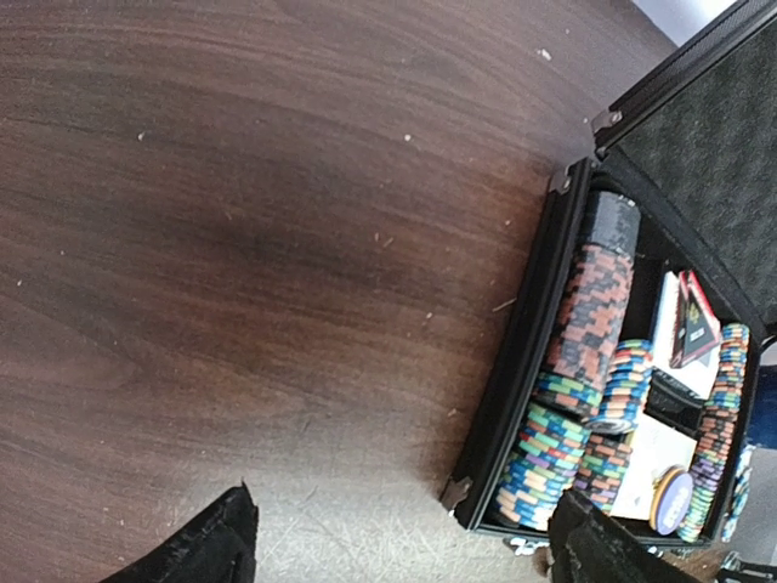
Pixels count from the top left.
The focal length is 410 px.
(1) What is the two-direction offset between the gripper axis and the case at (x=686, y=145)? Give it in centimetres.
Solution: 16.5 right, 9.4 up
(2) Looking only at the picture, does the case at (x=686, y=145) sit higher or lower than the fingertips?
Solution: higher
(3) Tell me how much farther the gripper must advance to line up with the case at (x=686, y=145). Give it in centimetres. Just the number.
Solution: 14.6
